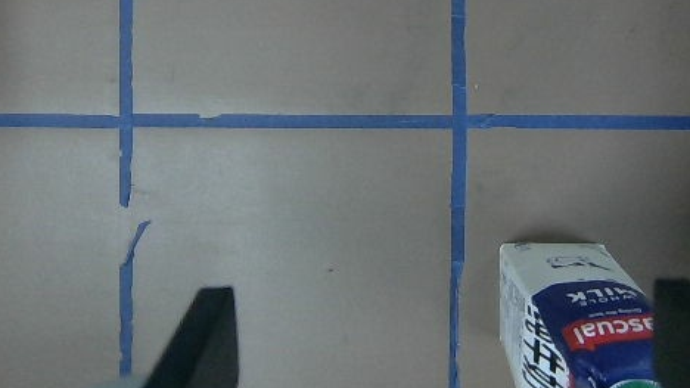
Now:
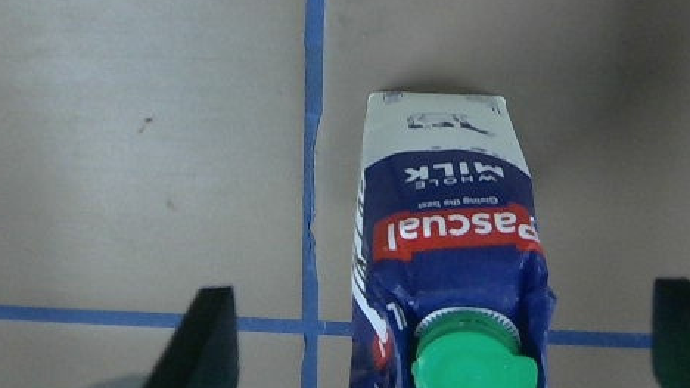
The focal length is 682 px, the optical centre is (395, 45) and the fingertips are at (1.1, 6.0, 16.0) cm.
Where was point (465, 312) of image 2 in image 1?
[635, 382]
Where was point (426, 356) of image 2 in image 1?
out of view
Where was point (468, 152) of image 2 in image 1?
[605, 282]
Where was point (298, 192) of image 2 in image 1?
[445, 327]
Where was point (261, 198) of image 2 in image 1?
[416, 333]
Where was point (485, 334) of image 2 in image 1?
out of view
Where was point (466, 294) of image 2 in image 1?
[636, 370]
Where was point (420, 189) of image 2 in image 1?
[585, 306]
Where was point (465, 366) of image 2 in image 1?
out of view
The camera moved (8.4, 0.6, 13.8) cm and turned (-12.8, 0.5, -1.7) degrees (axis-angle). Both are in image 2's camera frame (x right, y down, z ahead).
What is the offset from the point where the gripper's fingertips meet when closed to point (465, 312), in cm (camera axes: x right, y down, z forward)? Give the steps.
In image 1: (635, 382)
Lens distortion: small
Without the rotation = (635, 382) rotated by (12.8, -0.5, 1.7) degrees = (603, 214)
Parallax in x = 603 - 465 = 138 px
Pixels from centre = 603 - 395 = 208 px
Depth = (focal length * move right - pixels from centre * move ahead) / parallax = (682 * 8.4 - 208 * 13.8) / 138 = (5728.8 - 2870.4) / 138 = 2858.4 / 138 = 20.7 cm
Right of the camera = (x - centre x) * depth / focal length = (465 - 395) * 20.7 / 682 = 2.1 cm
Down from the camera = (y - centre y) * depth / focal length = (312 - 45) * 20.7 / 682 = 8.1 cm
From the fingertips = (right, down, depth) - fingertips = (2.1, 8.1, 20.7) - (1.1, 6.0, 16.0) = (1.0, 2.1, 4.7) cm
If I closed now, would that point be between the fingertips? no
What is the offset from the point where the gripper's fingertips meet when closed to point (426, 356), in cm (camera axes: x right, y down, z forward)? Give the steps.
In image 1: out of view, so can't triangulate
Depth by eye: about 19.5 cm
Right of the camera = (x - centre x) * depth / focal length = (426 - 395) * 19.5 / 682 = 0.9 cm
Down from the camera = (y - centre y) * depth / focal length = (356 - 45) * 19.5 / 682 = 8.9 cm
From the fingertips = (right, down, depth) - fingertips = (0.9, 8.9, 19.5) - (1.1, 6.0, 16.0) = (-0.2, 2.9, 3.5) cm
If I closed now, would that point be between the fingertips? no
